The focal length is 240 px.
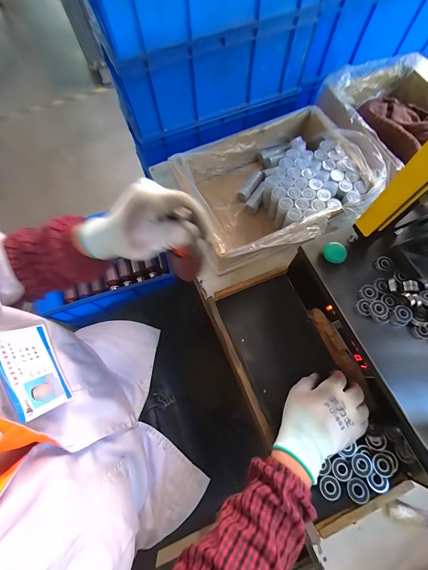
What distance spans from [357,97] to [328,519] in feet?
2.838

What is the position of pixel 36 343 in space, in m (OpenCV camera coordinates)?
(-0.184, 0.061, 0.252)

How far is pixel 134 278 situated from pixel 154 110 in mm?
555

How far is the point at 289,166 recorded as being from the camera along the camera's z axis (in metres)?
0.515

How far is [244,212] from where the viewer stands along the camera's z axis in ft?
1.868

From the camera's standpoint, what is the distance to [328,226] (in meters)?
0.493

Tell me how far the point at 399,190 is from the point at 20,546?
460 millimetres

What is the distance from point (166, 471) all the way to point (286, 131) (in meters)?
0.747

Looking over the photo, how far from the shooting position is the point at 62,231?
0.302m

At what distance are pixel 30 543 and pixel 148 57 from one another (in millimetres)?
672

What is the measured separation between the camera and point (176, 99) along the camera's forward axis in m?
0.550

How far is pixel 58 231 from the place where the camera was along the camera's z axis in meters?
0.300

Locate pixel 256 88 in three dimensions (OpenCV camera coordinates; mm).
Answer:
(110, -515, 634)

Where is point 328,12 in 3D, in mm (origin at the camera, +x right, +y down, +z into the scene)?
(256, -607, 541)

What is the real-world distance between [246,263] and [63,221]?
32.9cm

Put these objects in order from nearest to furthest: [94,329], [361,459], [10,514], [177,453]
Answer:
[10,514]
[361,459]
[177,453]
[94,329]

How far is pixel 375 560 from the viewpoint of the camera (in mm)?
374

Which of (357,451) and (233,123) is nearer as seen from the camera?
(357,451)

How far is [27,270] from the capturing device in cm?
32.4

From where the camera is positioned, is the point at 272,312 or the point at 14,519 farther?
the point at 272,312

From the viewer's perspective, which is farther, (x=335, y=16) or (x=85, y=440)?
(x=335, y=16)

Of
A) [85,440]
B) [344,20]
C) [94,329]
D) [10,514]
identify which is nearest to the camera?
[10,514]

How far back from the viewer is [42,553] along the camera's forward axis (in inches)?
6.69
